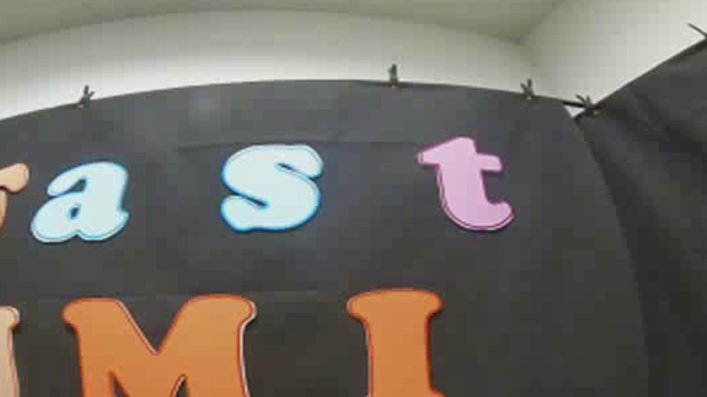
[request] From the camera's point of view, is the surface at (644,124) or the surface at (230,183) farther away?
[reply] the surface at (644,124)
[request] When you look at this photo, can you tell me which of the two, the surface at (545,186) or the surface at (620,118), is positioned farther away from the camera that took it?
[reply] the surface at (620,118)
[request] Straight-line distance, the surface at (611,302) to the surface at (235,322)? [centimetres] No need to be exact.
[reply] 92 centimetres
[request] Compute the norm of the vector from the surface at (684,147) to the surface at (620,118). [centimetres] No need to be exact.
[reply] 33 centimetres
